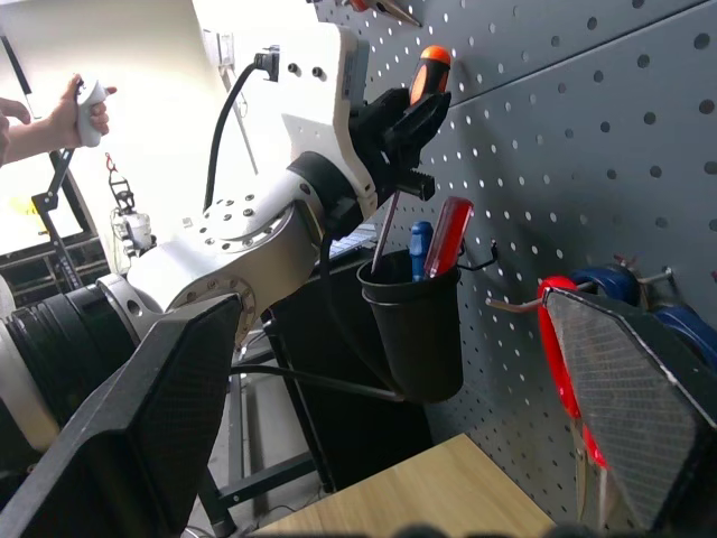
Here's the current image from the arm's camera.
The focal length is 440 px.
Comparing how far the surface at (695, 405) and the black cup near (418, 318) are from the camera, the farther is the black cup near (418, 318).
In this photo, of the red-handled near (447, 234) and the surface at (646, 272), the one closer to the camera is the surface at (646, 272).
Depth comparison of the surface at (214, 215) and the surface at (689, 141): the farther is the surface at (214, 215).
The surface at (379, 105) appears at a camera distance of 270 millimetres.
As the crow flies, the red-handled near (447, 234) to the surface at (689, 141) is 161 millimetres.
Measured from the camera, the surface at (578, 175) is 248 millimetres away.
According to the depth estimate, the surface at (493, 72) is 282 millimetres from the camera.
